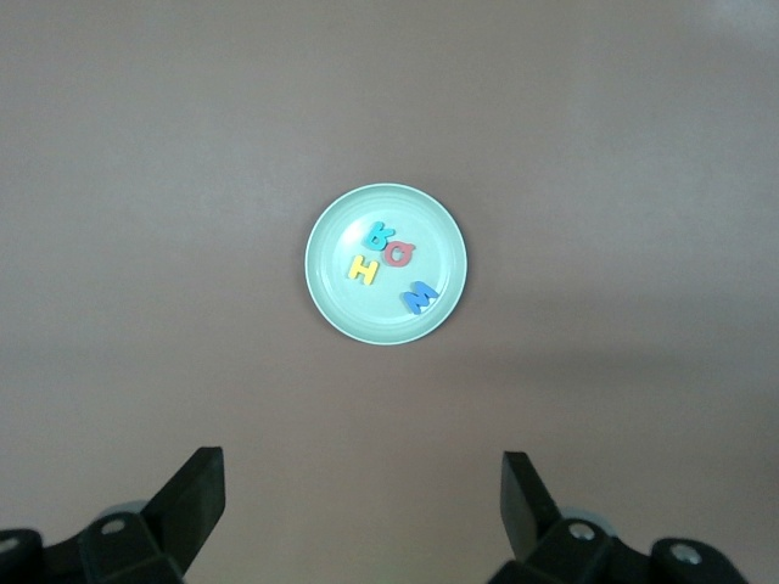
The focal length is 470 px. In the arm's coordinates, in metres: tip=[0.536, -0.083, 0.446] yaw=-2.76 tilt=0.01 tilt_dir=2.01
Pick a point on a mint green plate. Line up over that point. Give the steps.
Mint green plate: pixel (341, 299)
Going straight down, the gripper lands at: (385, 311)
Error right in the image ~ -0.056 m
Error up in the image ~ 0.017 m
Image right, in the arm's axes = (cos(yaw), sin(yaw)) = (cos(-2.76), sin(-2.76)) = (-0.928, -0.372)
Image up, in the arm's axes = (-sin(yaw), cos(yaw)) = (0.372, -0.928)
Move = error right * image right + error up * image up = -0.056 * (-0.928, -0.372) + 0.017 * (0.372, -0.928) = (0.058, 0.005) m
New position = tip + move = (0.536, -0.083) + (0.058, 0.005) = (0.594, -0.078) m
Length of the move = sqrt(0.058**2 + 0.005**2) = 0.058 m
Lined up to begin with (within 0.02 m)? 0.058 >= 0.02, so no
